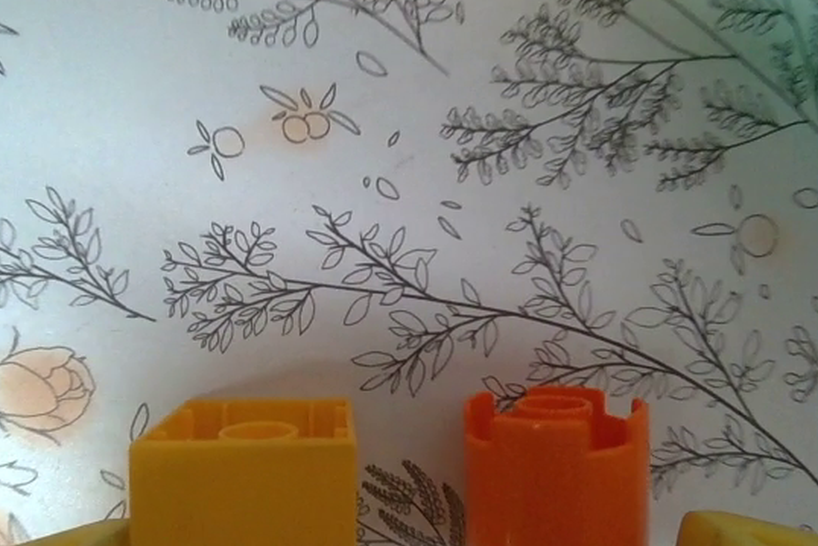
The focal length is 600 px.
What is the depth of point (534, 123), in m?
0.117
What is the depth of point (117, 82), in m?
0.108
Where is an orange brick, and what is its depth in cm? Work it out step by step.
Position in the image: (554, 523)
Edges: (467, 534), (648, 534)
Size in the image = 648 - 467 = 181 px
Physical size ≈ 3.0 cm
Distance from the camera = focal length · physical size / size in the image = 600 · 3.0 / 181 = 9.9 cm
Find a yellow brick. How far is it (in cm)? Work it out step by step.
Position in the image: (244, 537)
Edges: (129, 540), (355, 540)
Size in the image = 355 - 129 = 226 px
Physical size ≈ 3.1 cm
Distance from the camera = focal length · physical size / size in the image = 600 · 3.1 / 226 = 8.2 cm
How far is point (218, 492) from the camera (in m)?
0.082
